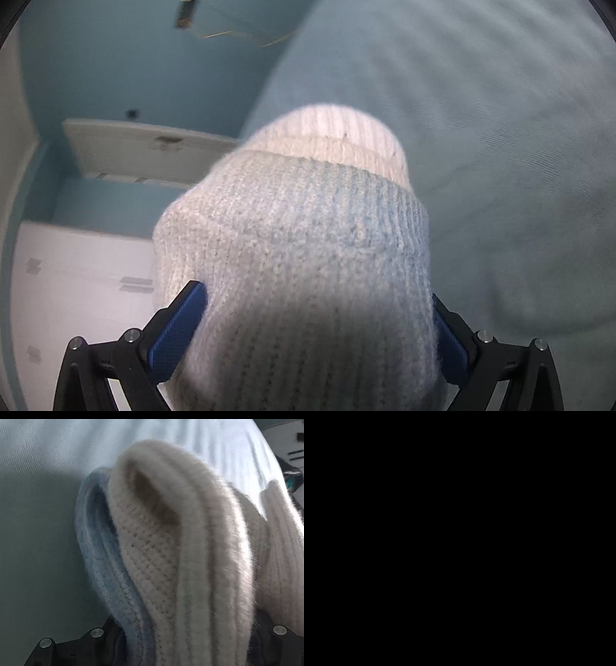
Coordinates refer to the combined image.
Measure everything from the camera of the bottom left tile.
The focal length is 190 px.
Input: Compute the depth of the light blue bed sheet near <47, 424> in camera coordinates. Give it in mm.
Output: 85 mm
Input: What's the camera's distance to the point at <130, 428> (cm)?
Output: 12.5 cm
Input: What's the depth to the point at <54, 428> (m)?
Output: 0.088 m
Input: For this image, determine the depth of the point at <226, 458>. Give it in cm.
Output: 22.4 cm
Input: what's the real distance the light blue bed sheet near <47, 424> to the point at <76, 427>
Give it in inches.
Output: 0.8 in
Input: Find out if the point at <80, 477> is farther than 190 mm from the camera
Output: no
